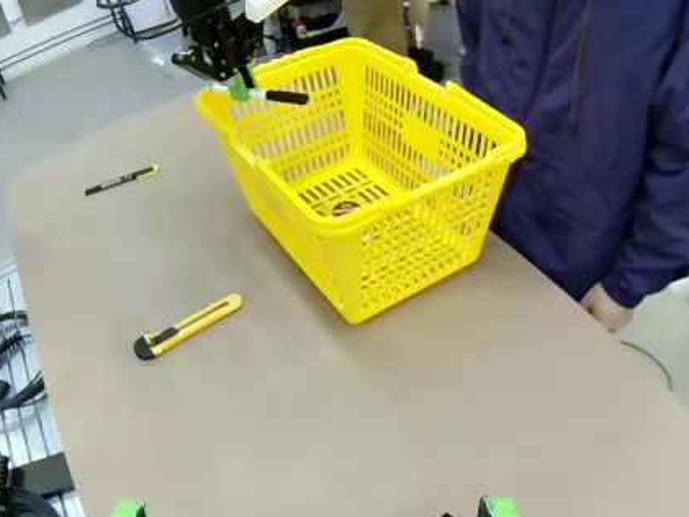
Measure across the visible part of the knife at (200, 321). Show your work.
True span ~ 14.3 cm
Edges: (137, 353), (242, 300)
Span in pixels = sqrt((242 - 137)**2 + (353 - 300)**2) = 118 px
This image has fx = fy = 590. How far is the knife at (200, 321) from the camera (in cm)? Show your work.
Depth = focal length * true span / span in pixels = 590 * 14.3 / 118 = 71.5 cm
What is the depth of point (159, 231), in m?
0.849
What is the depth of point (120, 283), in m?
0.790
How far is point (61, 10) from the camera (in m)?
3.618
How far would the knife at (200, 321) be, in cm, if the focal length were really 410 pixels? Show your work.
Depth = focal length * true span / span in pixels = 410 * 14.3 / 118 = 49.7 cm
